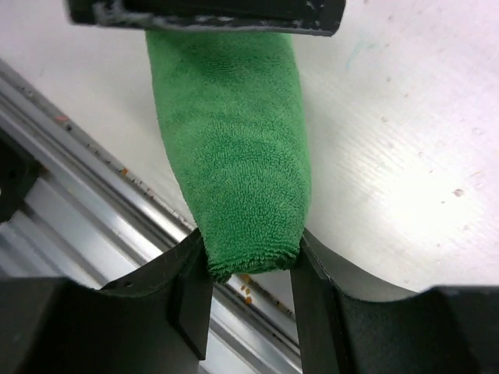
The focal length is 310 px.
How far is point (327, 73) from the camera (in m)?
0.18
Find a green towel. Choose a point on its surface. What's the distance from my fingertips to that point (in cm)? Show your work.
Where the fingertips would meet: pixel (252, 228), depth ~ 14.9 cm
Green towel: pixel (228, 93), depth ~ 12.5 cm
Forward = object depth - fingertip depth = 12.5 - 14.9 = -2.4 cm
Right of the fingertips ~ -1.0 cm
Down from the fingertips ~ -5.8 cm
Distance = sqrt(forward**2 + right**2 + down**2) = sqrt((-2.4)**2 + (-1.0)**2 + (-5.8)**2) = 6.4 cm
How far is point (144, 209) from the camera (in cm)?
20.6
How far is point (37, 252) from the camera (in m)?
0.22
